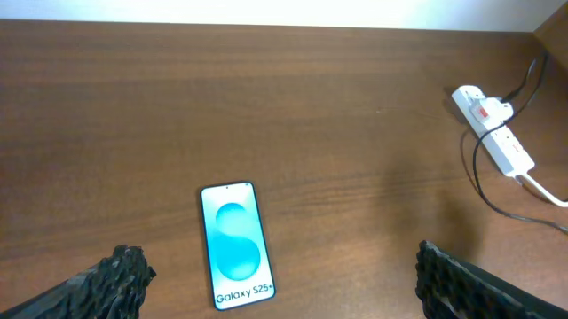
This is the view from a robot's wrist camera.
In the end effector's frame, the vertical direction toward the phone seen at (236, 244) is down.
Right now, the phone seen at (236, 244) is 11 in from the gripper tips.
